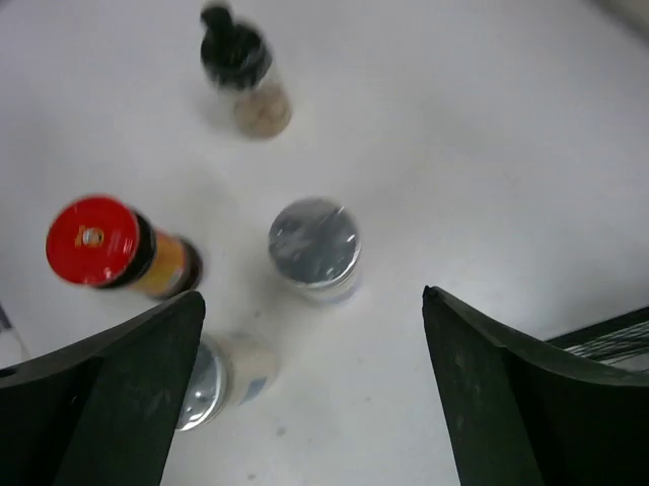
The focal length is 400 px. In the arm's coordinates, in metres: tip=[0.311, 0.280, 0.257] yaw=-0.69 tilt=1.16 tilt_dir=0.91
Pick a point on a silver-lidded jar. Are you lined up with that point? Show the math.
Silver-lidded jar: pixel (314, 238)
Where the gripper would land, going straight down: (342, 336)
Error right in the picture ≈ -0.007 m
Error up in the picture ≈ 0.048 m
Picture right, in the arm's axes = (cos(yaw), sin(yaw)) = (cos(-0.69), sin(-0.69)) = (0.771, -0.637)
Picture up, in the arm's axes = (-sin(yaw), cos(yaw)) = (0.637, 0.771)
Move = error right × picture right + error up × picture up = -0.007 × (0.771, -0.637) + 0.048 × (0.637, 0.771) = (0.025, 0.041) m
Target = tip + move = (0.311, 0.280) + (0.025, 0.041) = (0.336, 0.321) m
Length of the move = √(0.025² + 0.041²) = 0.048 m
Lined up (within 0.02 m)? 0.048 ≥ 0.02, so no
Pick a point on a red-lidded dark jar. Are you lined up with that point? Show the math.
Red-lidded dark jar: pixel (102, 245)
Where the gripper would land, going straight down: (342, 336)
Error right in the picture ≈ -0.154 m
Error up in the picture ≈ 0.055 m
Picture right, in the arm's axes = (cos(yaw), sin(yaw)) = (cos(-0.69), sin(-0.69)) = (0.771, -0.637)
Picture up, in the arm's axes = (-sin(yaw), cos(yaw)) = (0.637, 0.771)
Move = error right × picture right + error up × picture up = -0.154 × (0.771, -0.637) + 0.055 × (0.637, 0.771) = (-0.084, 0.141) m
Target = tip + move = (0.311, 0.280) + (-0.084, 0.141) = (0.227, 0.421) m
Length of the move = √((-0.084)² + 0.141²) = 0.164 m
Lined up (within 0.02 m)? 0.164 ≥ 0.02, so no
